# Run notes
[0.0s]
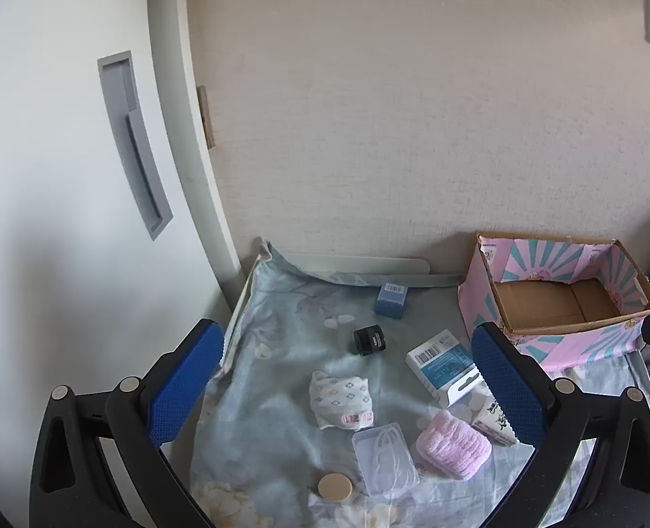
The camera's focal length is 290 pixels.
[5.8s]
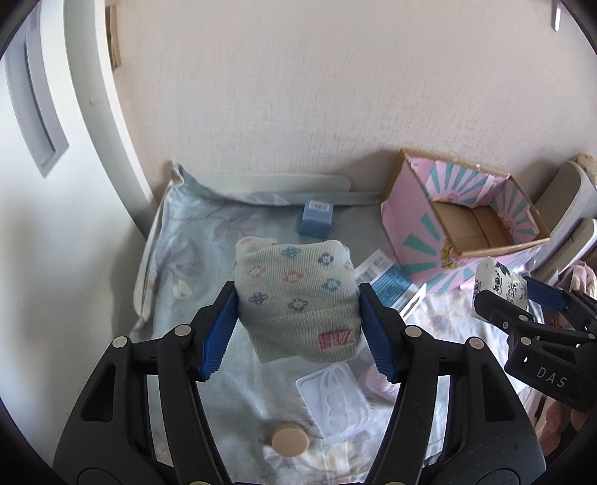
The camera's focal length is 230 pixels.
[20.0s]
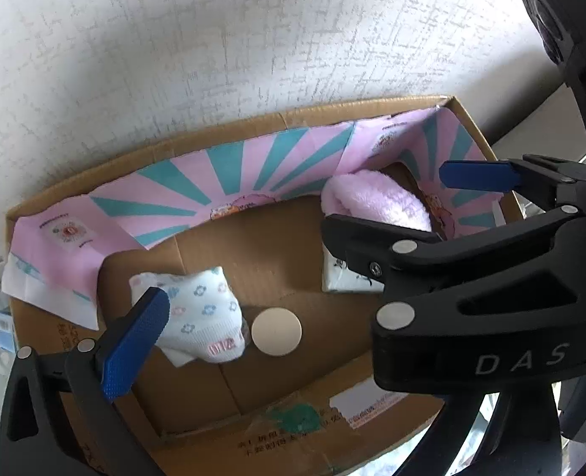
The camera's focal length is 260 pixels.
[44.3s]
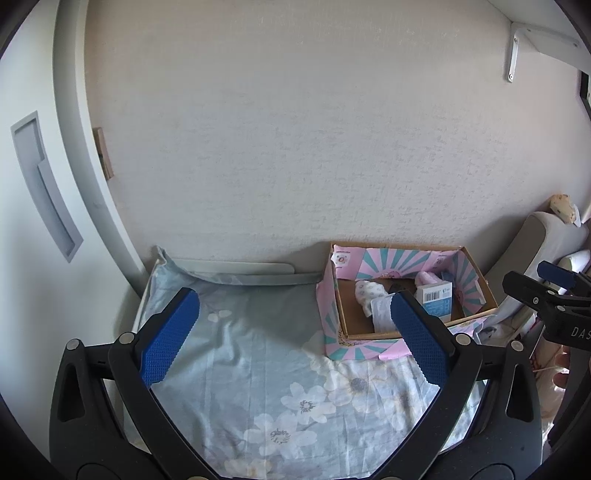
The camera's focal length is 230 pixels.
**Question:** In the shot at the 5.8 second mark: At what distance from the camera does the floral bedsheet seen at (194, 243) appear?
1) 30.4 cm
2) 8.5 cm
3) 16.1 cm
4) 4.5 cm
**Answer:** 1

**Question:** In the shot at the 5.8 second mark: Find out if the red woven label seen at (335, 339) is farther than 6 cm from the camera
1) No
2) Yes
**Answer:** 2

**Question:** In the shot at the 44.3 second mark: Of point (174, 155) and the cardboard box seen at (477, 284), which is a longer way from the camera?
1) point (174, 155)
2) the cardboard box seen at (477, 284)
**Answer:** 2

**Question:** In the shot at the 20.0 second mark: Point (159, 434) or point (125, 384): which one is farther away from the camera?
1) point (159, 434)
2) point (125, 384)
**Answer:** 1

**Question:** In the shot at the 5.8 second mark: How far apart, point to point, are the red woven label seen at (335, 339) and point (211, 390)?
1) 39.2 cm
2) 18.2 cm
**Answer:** 2

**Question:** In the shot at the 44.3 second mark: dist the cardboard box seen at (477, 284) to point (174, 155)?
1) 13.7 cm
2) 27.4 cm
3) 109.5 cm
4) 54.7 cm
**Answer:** 4

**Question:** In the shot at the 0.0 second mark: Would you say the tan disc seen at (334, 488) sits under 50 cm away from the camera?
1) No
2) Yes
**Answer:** 2

